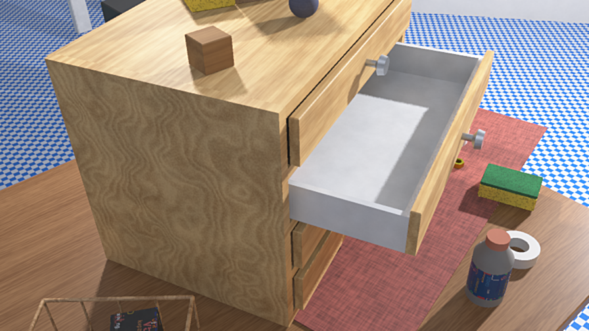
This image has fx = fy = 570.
Question: am i right that the sponge @ (510,186) is further from camera than the point at (262,83)
[a] Yes
[b] No
Answer: a

Question: Give the 3D distance separating the cube @ (210,50) and the sponge @ (510,186).
[a] 140 cm
[b] 90 cm
[c] 58 cm
[d] 217 cm
Answer: c

Question: Q: distance between the bottle @ (490,269) and the point at (130,0)?
[a] 81 cm
[b] 166 cm
[c] 340 cm
[d] 696 cm
Answer: b

Question: Judging from the image, how far is the point at (133,318) from the point at (96,77)?
[a] 121 cm
[b] 59 cm
[c] 29 cm
Answer: c

Question: distance camera the point at (133,318)
[a] 37 cm
[b] 69 cm
Answer: b

